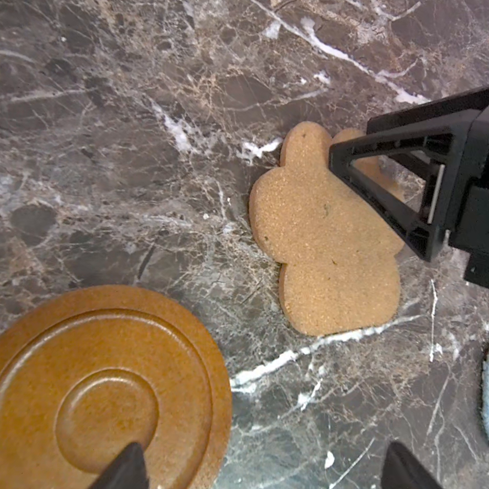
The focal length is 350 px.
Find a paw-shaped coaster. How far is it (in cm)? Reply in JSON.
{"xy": [315, 227], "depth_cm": 21.0}
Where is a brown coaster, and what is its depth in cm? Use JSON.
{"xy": [105, 371], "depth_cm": 15.4}
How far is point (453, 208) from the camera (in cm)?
15.8
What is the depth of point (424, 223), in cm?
17.5
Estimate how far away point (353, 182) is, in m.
0.207
